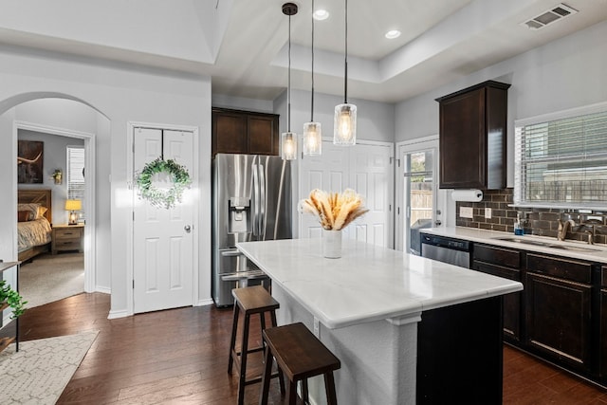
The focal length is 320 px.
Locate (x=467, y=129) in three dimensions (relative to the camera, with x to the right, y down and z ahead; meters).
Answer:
(1.77, -0.79, 3.45)

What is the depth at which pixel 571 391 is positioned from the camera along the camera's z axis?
2227 mm

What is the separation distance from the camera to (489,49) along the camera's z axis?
3199mm

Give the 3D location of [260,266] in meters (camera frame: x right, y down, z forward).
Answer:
(-0.26, 0.39, 1.94)

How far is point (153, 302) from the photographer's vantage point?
12.2 ft

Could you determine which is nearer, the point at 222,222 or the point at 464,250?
the point at 464,250

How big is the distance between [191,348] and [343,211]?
196 centimetres

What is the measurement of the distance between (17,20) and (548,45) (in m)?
4.89

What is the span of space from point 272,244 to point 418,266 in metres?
1.23

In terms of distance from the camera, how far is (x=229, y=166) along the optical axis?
3855 mm

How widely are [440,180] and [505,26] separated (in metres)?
1.68

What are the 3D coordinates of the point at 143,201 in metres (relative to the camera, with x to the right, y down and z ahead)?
(-1.83, -0.01, 3.66)

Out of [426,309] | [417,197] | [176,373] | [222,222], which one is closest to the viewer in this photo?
[426,309]

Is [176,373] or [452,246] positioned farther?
[452,246]

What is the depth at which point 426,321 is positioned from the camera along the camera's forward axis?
1.41 meters

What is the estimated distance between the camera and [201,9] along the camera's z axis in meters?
3.44

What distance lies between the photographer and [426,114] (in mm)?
4531

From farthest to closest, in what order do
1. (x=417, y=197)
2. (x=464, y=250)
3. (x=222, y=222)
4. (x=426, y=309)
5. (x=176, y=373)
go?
(x=417, y=197)
(x=222, y=222)
(x=464, y=250)
(x=176, y=373)
(x=426, y=309)

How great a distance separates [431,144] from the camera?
4438 millimetres

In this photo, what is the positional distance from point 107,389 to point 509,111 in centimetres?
441

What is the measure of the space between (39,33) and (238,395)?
11.5ft

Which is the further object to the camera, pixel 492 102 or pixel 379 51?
pixel 379 51

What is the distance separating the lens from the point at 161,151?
372 centimetres
